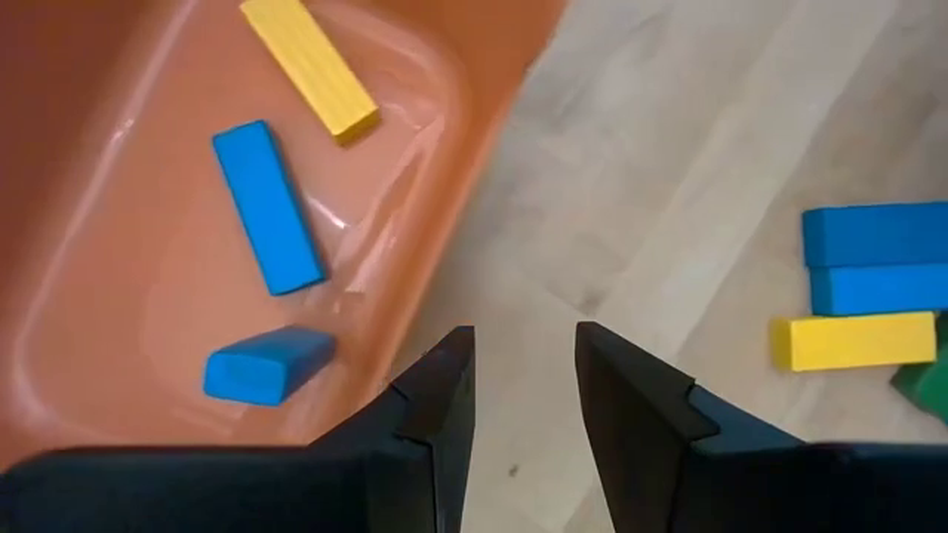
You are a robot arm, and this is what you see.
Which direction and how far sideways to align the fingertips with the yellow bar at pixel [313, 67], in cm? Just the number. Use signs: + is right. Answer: -8.3
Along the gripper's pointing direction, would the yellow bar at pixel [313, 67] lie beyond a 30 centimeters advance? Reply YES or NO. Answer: NO.
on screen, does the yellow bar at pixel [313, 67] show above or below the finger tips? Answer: Above.
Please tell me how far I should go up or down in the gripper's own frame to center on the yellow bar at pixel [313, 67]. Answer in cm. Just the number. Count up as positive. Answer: 6.8
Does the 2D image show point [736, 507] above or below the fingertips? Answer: Below.
